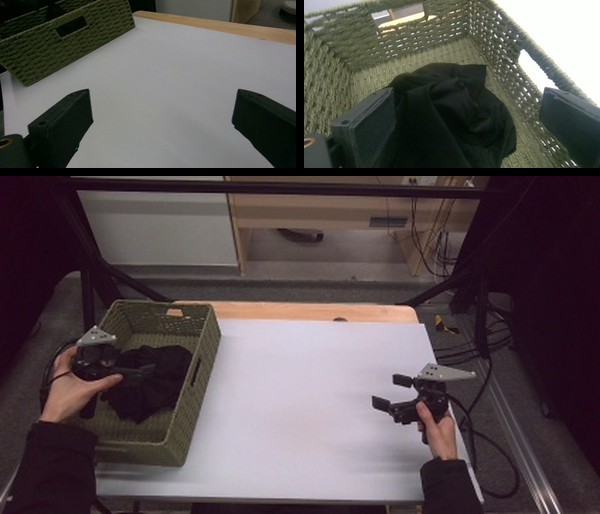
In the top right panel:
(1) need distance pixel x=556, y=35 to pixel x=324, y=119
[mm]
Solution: 444
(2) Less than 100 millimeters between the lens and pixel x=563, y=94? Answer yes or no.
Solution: yes
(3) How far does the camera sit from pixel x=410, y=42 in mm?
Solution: 292
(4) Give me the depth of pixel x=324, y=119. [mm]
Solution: 178
